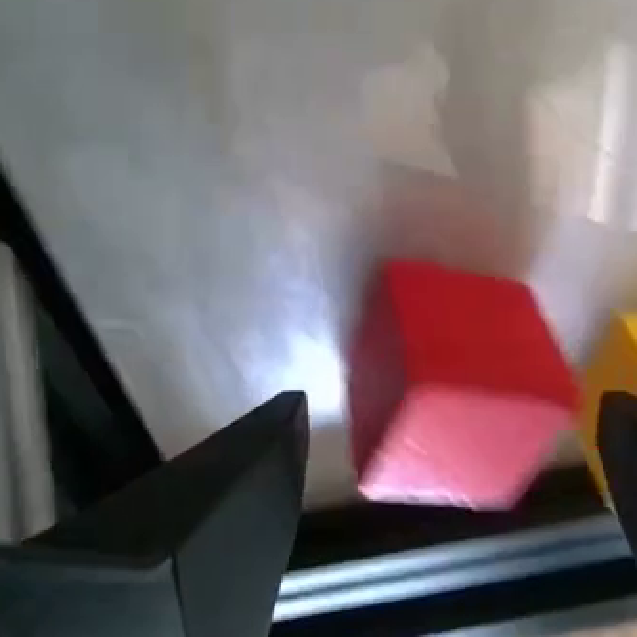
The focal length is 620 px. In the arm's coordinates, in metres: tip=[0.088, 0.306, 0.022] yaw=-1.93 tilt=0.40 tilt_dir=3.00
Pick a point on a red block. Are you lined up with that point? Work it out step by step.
Red block: pixel (461, 379)
Going straight down, the gripper lands at: (459, 422)
Offset right in the picture ≈ -0.001 m
Offset up in the picture ≈ 0.014 m
Picture right, in the arm's axes = (cos(yaw), sin(yaw)) = (cos(-1.93), sin(-1.93)) = (-0.352, -0.936)
Picture up, in the arm's axes = (-sin(yaw), cos(yaw)) = (0.936, -0.352)
Move = offset right · picture right + offset up · picture up = -0.001 · (-0.352, -0.936) + 0.014 · (0.936, -0.352) = (0.013, -0.004) m
Goal = tip + move = (0.088, 0.306) + (0.013, -0.004) = (0.101, 0.302) m
Distance to move = √(0.013² + (-0.004)²) = 0.014 m
Lined up (within 0.02 m)? 0.014 < 0.02, so yes
